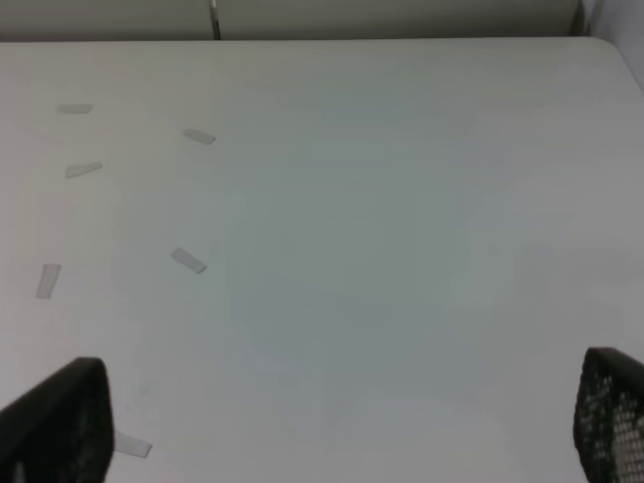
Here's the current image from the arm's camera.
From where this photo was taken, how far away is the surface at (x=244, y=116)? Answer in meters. Roughly 0.579 m.
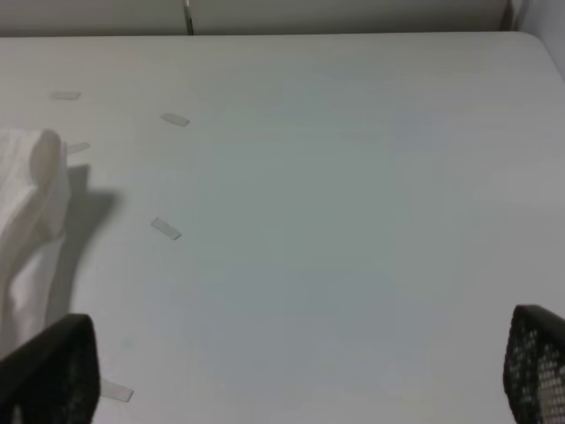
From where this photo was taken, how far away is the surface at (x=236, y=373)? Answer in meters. Roughly 0.368 m.
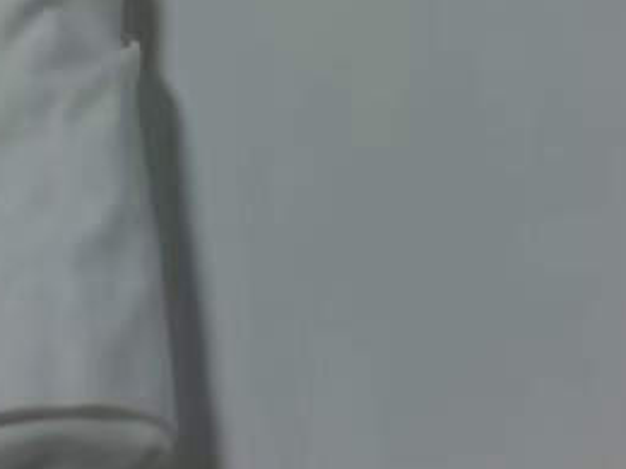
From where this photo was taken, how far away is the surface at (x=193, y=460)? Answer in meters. Roughly 0.390 m.
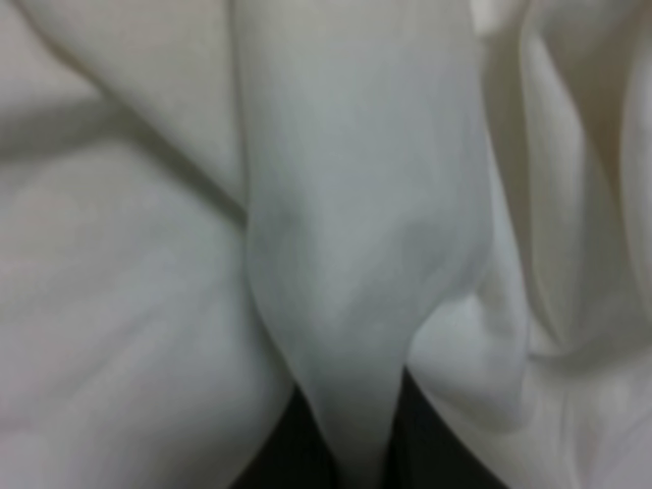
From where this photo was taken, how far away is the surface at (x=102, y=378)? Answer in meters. Roughly 0.107 m.
